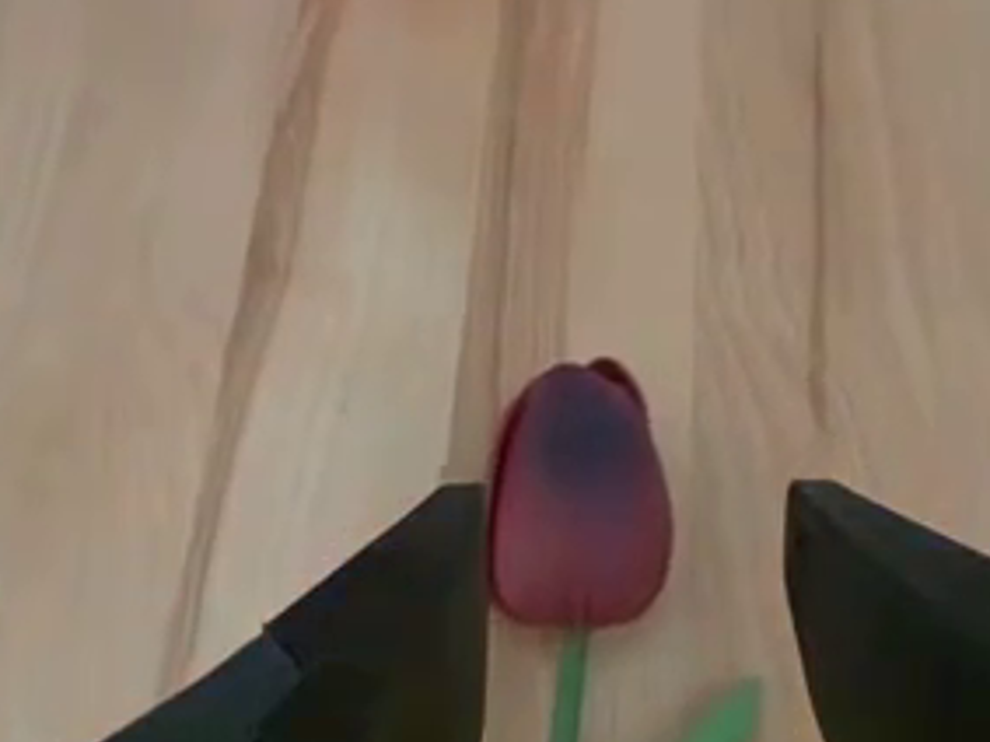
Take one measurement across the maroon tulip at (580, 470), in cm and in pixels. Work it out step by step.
Real size ~ 4.5 cm
Edges: (580, 365), (580, 628)
Size in pixels = 628 - 365 = 263 px
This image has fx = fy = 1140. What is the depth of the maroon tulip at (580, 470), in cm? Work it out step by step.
Distance from the camera = focal length * real size / size in pixels = 1140 * 4.5 / 263 = 19.5 cm
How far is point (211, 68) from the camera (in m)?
0.267
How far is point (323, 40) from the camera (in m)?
0.270
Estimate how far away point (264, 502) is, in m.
0.223
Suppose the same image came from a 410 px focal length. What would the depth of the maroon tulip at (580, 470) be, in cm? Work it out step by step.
Distance from the camera = focal length * real size / size in pixels = 410 * 4.5 / 263 = 7.0 cm
